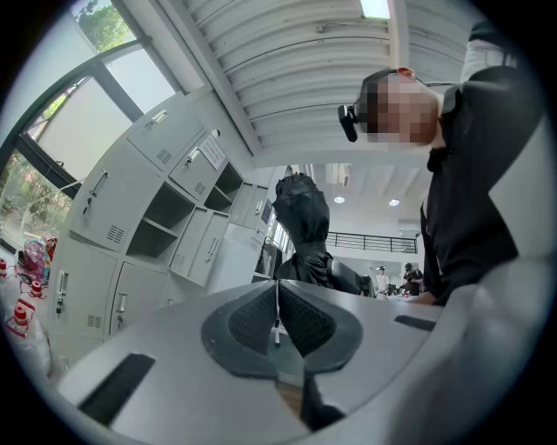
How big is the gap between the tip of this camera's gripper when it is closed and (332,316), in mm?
58

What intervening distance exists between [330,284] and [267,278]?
7.821 feet

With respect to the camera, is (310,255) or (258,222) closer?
(310,255)

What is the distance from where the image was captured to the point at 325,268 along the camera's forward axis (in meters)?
0.205

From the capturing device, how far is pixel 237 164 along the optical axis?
1.817 m

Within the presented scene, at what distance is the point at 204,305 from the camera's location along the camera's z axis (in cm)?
6.4

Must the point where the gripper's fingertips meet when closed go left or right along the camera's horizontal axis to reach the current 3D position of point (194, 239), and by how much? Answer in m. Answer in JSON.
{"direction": "left", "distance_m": 0.498}

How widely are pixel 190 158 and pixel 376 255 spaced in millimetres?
7155

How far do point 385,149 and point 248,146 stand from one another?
6.502 ft

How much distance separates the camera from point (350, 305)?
2.48 inches

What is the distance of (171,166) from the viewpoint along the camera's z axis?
58.5 centimetres

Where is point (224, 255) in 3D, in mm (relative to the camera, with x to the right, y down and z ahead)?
(-447, 295, 1030)

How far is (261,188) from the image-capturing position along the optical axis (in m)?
1.205

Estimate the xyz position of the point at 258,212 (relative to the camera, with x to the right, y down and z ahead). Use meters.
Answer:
(-0.162, -0.071, 1.116)

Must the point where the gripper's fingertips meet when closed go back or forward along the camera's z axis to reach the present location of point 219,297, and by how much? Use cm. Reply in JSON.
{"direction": "back", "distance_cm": 3.5}

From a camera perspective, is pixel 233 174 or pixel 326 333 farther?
pixel 233 174

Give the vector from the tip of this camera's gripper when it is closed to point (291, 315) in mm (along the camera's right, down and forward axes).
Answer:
(2, 21, -21)

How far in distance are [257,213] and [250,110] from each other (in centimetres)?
158.3

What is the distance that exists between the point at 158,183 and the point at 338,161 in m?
2.007

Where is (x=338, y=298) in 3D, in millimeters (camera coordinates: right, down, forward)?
(39, 50, 73)

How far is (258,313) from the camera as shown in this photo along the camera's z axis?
0.082m

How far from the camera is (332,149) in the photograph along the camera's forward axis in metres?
1.568

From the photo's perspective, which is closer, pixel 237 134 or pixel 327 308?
pixel 327 308

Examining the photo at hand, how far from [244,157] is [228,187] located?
36.49 inches

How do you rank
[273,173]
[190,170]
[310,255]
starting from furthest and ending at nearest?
[273,173], [190,170], [310,255]

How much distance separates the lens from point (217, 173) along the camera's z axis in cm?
90.6

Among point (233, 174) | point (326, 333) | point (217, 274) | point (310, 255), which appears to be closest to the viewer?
point (326, 333)
